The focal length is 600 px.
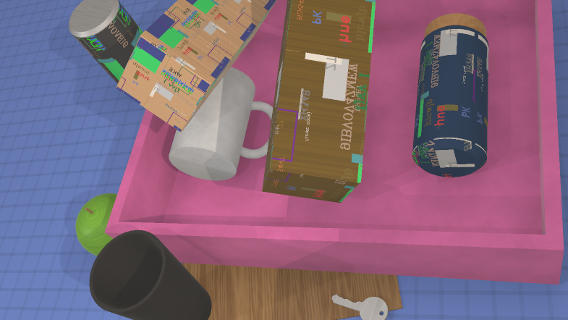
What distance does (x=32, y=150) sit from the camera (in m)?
0.782

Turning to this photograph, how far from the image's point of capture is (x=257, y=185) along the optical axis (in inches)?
24.89

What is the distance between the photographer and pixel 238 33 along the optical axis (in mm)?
567

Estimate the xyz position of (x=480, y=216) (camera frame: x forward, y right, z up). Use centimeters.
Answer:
(53.6, 17.5, -5.1)

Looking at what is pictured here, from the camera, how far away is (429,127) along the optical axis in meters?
0.527

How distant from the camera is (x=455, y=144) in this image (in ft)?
1.680

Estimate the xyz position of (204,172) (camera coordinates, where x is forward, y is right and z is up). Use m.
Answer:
(0.641, -0.085, -0.014)

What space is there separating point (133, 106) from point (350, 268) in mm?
374

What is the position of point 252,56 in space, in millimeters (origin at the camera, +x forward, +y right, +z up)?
(731, -39, 127)

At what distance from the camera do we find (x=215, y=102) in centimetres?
61.8

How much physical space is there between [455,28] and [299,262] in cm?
26.5

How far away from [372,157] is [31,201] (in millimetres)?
426

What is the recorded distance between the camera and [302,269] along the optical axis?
570mm

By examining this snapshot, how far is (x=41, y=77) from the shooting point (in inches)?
33.66

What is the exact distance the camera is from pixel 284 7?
26.73 inches

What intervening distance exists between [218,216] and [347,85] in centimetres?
22.0

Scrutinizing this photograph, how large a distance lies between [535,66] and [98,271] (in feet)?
1.500

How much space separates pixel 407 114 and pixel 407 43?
0.095 metres
